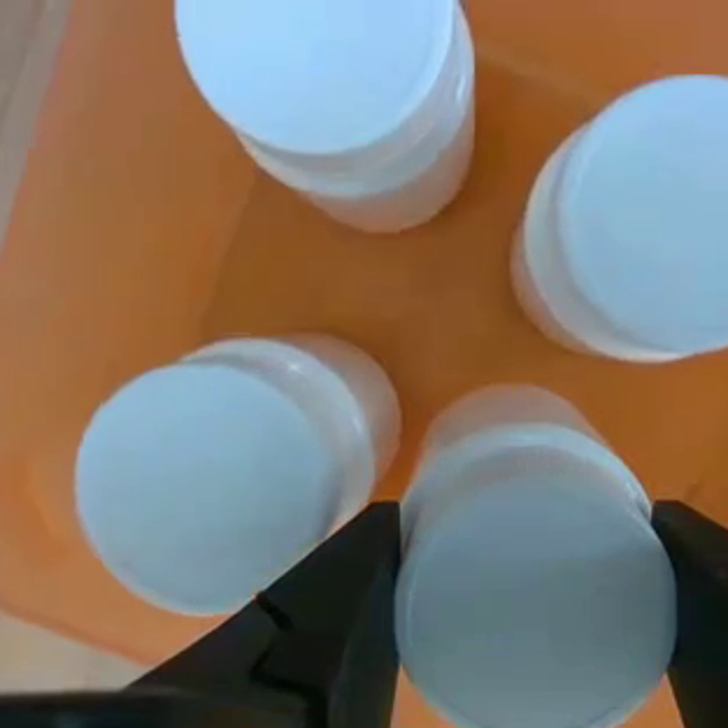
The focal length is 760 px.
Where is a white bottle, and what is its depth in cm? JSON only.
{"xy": [673, 224], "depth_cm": 9.7}
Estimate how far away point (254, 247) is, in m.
0.168
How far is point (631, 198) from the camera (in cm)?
9.7
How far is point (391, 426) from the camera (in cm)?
15.7
